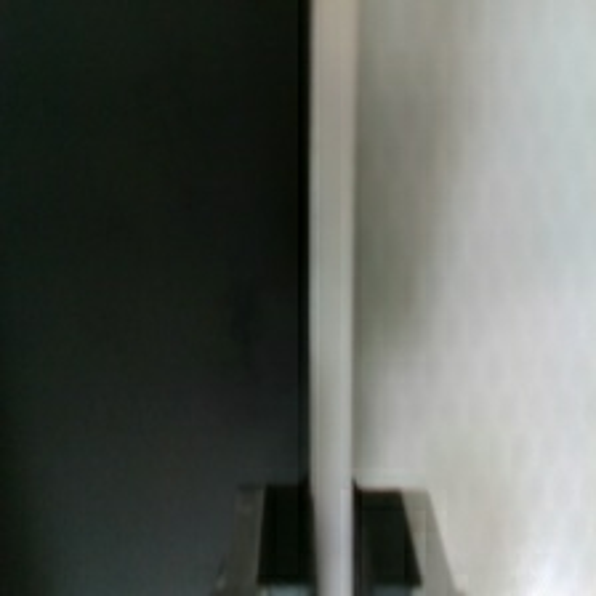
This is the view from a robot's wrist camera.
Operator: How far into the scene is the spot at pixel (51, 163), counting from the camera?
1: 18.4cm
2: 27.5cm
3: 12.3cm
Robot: 3
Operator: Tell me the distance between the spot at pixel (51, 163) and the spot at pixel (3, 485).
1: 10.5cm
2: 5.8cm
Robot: 2
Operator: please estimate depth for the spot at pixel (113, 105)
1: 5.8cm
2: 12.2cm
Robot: 2
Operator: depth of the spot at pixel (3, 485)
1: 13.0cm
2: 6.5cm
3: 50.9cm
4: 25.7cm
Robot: 1
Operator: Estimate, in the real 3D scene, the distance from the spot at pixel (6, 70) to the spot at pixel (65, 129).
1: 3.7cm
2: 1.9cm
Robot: 2
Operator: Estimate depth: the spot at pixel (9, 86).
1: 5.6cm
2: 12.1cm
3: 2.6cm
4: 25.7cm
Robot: 2
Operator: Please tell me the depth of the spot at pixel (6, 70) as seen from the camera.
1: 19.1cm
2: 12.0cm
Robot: 2
